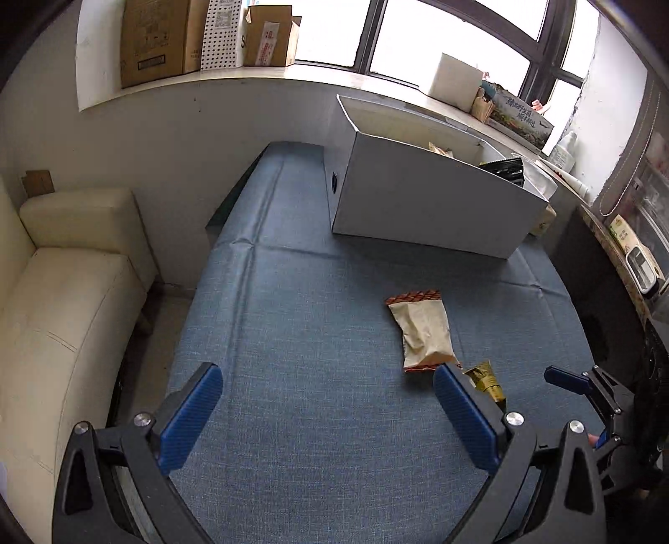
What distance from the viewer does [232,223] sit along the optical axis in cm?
27.2

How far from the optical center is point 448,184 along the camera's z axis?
0.23m

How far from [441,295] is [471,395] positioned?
195 mm

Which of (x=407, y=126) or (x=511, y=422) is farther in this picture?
(x=407, y=126)

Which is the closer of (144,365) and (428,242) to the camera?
(428,242)

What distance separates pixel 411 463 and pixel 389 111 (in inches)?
17.93

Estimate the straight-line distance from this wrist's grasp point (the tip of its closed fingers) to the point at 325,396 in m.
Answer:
0.06

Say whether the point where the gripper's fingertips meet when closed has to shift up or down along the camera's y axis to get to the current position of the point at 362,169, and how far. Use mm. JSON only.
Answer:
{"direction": "up", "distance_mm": 148}

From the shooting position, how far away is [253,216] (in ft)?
0.92

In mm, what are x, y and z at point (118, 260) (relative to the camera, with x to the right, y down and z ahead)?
(-571, -79, 513)

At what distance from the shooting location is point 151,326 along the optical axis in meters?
0.75

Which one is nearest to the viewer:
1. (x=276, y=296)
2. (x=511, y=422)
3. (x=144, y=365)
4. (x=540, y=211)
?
(x=511, y=422)

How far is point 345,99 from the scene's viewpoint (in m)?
0.32

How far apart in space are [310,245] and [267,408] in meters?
0.17

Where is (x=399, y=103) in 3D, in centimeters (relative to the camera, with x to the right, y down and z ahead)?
(12.7, -34.3, 37.1)

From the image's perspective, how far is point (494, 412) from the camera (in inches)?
2.73

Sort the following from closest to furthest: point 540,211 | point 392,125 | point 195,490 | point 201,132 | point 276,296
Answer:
point 195,490 → point 276,296 → point 540,211 → point 392,125 → point 201,132

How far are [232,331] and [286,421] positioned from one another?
3.23 inches

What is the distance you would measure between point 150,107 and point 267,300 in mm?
520

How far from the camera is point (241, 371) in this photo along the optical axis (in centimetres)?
17.6

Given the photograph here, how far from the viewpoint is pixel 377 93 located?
0.36 meters

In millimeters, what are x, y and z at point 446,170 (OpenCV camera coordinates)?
(117, -121, 221)

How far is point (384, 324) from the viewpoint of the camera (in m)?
0.23

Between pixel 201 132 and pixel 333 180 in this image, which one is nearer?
pixel 333 180

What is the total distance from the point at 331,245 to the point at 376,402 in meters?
0.17

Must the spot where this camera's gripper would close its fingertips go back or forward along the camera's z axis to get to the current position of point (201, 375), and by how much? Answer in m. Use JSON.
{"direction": "back", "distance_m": 0.038}

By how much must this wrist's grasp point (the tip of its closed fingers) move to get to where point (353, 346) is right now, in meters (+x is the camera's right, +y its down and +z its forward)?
(0.019, 0.012, 0.076)
